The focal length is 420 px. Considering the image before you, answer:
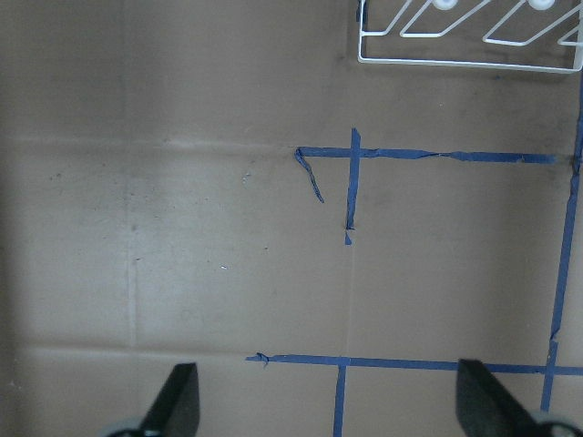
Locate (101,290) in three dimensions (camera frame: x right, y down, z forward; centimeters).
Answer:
(-22.3, 8.4, 49.3)

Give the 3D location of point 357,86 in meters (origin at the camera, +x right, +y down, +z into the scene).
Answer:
(0.068, -0.140, 0.451)

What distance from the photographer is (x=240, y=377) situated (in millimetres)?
503

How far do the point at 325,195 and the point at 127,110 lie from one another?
0.774ft

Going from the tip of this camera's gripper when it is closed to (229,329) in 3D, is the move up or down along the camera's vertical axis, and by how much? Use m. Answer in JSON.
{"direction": "down", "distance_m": 0.072}

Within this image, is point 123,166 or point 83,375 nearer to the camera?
point 123,166

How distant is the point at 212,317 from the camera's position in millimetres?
493

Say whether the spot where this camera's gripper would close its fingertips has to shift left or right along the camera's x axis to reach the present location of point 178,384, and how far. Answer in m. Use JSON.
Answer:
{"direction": "left", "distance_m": 0.047}

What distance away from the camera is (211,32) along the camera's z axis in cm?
44.8

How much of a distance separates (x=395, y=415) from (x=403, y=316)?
0.124m

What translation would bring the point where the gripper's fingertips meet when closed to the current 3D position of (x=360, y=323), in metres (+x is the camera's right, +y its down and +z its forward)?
(0.065, 0.064, 0.329)

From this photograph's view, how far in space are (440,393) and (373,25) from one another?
42.1cm

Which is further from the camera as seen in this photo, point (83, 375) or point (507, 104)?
point (83, 375)

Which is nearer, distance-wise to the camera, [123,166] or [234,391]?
[123,166]

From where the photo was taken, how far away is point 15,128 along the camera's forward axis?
46.9 centimetres

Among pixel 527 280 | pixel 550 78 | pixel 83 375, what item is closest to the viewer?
pixel 550 78

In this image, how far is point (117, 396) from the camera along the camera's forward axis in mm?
512

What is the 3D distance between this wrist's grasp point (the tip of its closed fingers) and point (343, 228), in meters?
0.320

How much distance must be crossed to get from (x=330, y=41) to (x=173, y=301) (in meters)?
0.338

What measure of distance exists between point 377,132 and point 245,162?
5.79 inches

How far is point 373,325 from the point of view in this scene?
1.604 feet

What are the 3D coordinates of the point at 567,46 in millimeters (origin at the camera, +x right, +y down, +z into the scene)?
(285, -179, 437)

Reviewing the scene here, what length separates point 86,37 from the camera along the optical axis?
452 mm

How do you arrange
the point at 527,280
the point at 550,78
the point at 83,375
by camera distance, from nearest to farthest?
the point at 550,78 → the point at 527,280 → the point at 83,375

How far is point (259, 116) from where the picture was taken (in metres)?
0.459

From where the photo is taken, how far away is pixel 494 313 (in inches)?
18.99

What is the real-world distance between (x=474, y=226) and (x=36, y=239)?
49.6 centimetres
